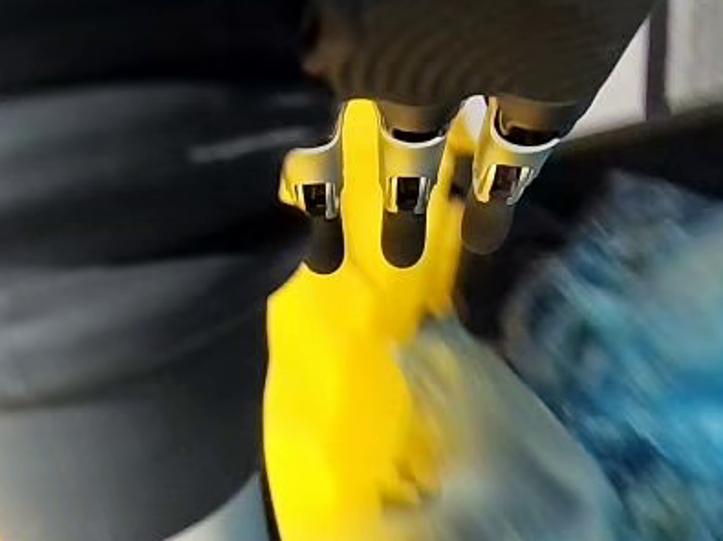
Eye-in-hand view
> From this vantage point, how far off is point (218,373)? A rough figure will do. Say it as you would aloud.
six centimetres
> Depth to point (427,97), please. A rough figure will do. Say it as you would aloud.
nine centimetres
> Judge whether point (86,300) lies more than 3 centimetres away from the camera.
yes
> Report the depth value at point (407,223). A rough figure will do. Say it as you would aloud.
seventeen centimetres
